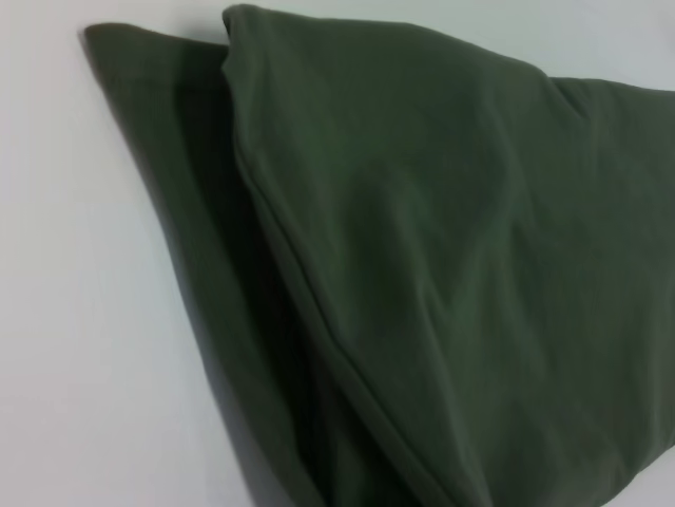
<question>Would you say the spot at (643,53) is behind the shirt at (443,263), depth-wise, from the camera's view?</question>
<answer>yes</answer>
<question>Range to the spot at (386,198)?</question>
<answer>10 inches</answer>
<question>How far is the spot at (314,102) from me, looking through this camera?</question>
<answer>10 inches</answer>
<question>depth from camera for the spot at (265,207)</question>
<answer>8 inches</answer>
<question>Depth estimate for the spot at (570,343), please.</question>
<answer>12 inches</answer>
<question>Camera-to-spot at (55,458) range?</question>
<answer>6 inches</answer>
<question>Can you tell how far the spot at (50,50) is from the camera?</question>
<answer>8 inches</answer>
